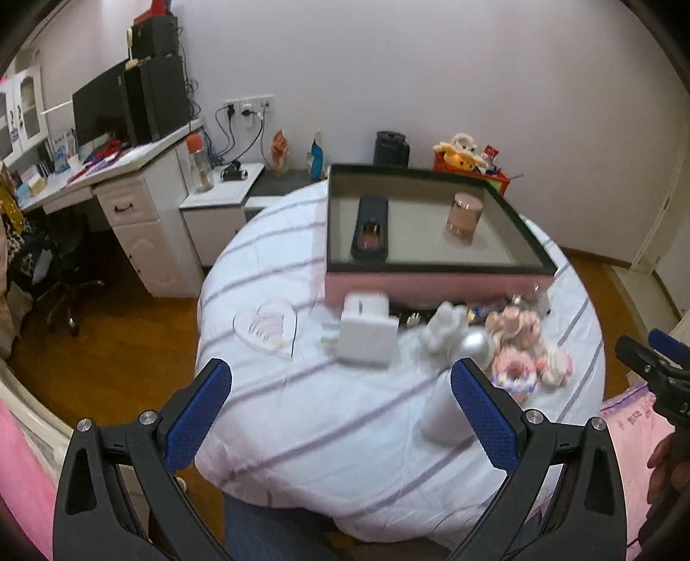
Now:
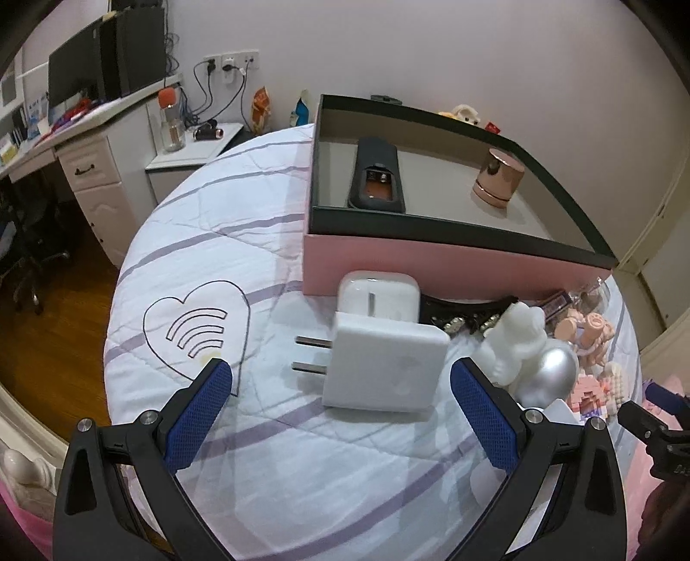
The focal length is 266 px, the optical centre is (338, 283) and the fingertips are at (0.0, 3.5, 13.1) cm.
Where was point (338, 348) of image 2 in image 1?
[342, 326]
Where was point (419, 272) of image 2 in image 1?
[393, 289]
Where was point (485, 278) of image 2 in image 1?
[440, 290]
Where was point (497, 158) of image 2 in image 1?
[460, 202]
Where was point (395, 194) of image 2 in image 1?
[381, 242]
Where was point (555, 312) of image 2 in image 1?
[493, 310]
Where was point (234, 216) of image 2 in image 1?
[280, 260]
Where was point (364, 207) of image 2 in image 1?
[360, 254]
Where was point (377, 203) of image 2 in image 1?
[369, 249]
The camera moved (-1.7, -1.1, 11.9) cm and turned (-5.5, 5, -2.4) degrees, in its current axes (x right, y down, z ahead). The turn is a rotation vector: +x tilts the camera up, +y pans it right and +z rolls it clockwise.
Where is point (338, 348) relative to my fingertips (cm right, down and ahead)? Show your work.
Same point in image 1: (342, 326)
Lens distortion: small
Corrected for the turn = (342, 326) rotated by (5.5, -5, 2.4) degrees = (318, 300)
Disparity in y = 300 - 348 = -48 px
Pixels from centre = 300 - 283 = 17 px
Depth = (focal length * move down - pixels from centre * move ahead) / disparity = (266 * (-1.1) - 17 * 11.9) / (-48) = (-292.6 - 202.3) / (-48) = -494.9 / (-48) = 10.3 cm
Right of the camera = (x - centre x) * depth / focal length = (338 - 338) * 10.3 / 266 = 0.0 cm
Down from the camera = (y - centre y) * depth / focal length = (348 - 283) * 10.3 / 266 = 2.5 cm
From the fingertips = (right, down, depth) - fingertips = (0.0, 2.5, 10.3) - (0.0, 3.5, 13.1) = (0.0, -1.0, -2.8) cm
Between the fingers? maybe
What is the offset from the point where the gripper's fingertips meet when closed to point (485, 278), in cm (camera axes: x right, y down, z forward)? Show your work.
Same point in image 1: (440, 290)
Lens distortion: too large to triangulate
Estimated depth ~ 14.6 cm
Right of the camera ~ 9.0 cm
Down from the camera ~ -0.3 cm
From the fingertips = (right, down, depth) - fingertips = (9.0, -0.3, 14.6) - (0.0, 3.5, 13.1) = (9.0, -3.8, 1.5) cm
Between the fingers? no
